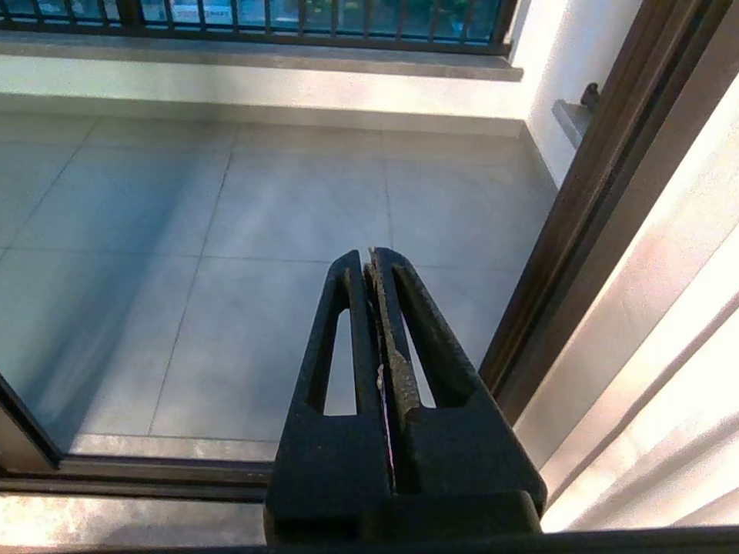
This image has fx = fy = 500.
Give the depth of the point at (x=152, y=216) relative to the camera. I need it in cm. Answer in a sentence.
The depth of the point at (x=152, y=216) is 156.5 centimetres.
Along the viewing direction, how far away is the point at (x=684, y=392) (cm)? Answer in a sentence.
The point at (x=684, y=392) sits 47.7 centimetres from the camera.
Find the distance between the point at (x=703, y=404) and the camera. I need it in cm. Answer in a sentence.
The z-distance from the camera to the point at (x=703, y=404) is 45.7 centimetres.
Along the viewing direction, how far away is the point at (x=193, y=119) (cm)? Answer in a sentence.
The camera sees the point at (x=193, y=119) at a depth of 198.5 centimetres.
